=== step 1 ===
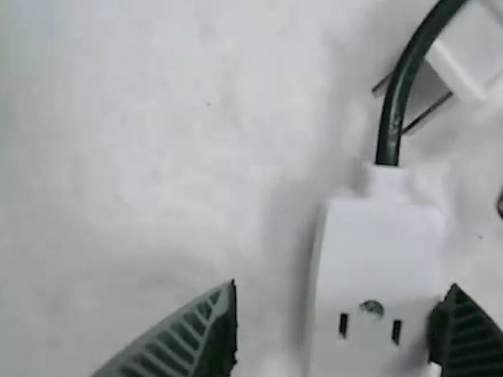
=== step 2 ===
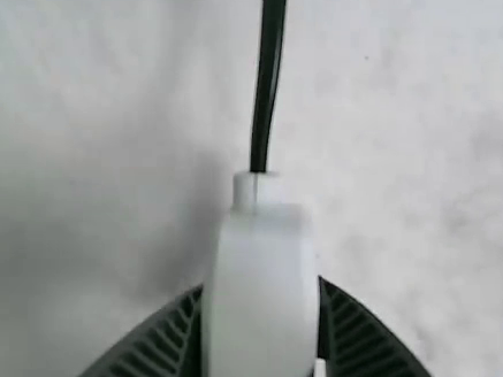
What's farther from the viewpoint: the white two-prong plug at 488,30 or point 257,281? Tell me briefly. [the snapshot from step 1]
Farther: point 257,281
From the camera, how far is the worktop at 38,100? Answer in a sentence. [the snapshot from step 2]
The worktop at 38,100 sits about 5.2 inches away.
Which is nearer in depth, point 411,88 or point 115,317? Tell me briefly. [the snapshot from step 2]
Point 411,88, it seems.
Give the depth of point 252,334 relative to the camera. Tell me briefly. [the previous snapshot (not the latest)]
5.9 inches, roughly.
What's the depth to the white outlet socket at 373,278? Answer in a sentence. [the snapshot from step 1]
It's 4.8 inches away.
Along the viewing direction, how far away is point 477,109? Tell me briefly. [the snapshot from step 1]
Close to 5.1 inches.
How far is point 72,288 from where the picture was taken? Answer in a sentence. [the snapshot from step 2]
Its depth is about 6.0 inches.
